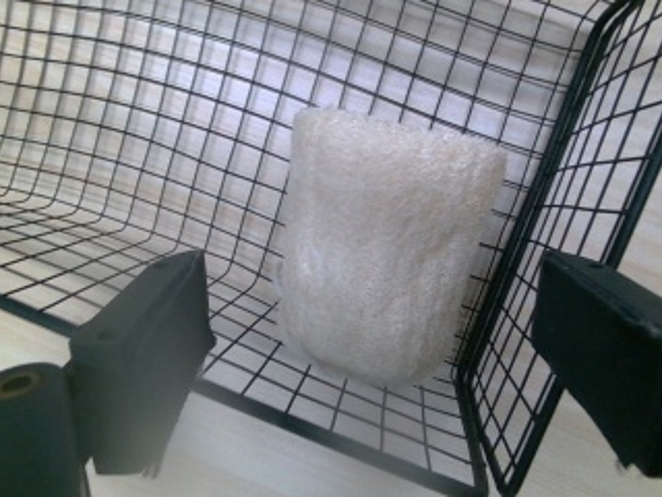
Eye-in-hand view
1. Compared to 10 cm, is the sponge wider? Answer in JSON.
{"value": false}
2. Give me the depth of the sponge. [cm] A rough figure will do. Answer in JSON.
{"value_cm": 12}
